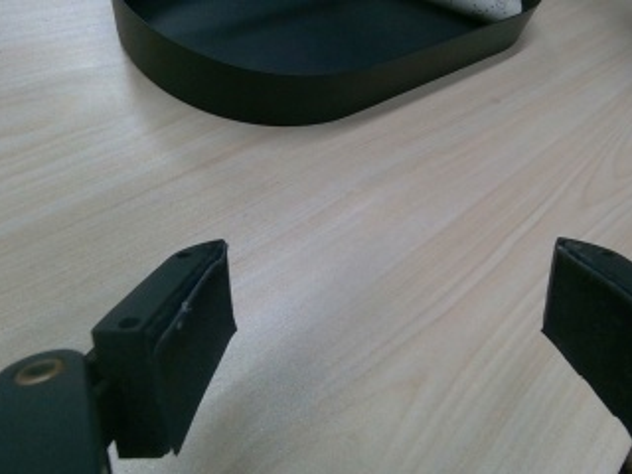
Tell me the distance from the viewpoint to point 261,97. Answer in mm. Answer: I'd say 189mm.
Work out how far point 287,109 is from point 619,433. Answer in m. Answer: Straight line: 0.186m.
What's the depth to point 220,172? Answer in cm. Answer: Its depth is about 18.4cm.
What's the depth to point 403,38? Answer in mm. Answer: Point 403,38 sits about 266mm away.
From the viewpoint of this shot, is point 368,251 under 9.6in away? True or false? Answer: True
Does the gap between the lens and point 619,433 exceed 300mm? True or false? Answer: False
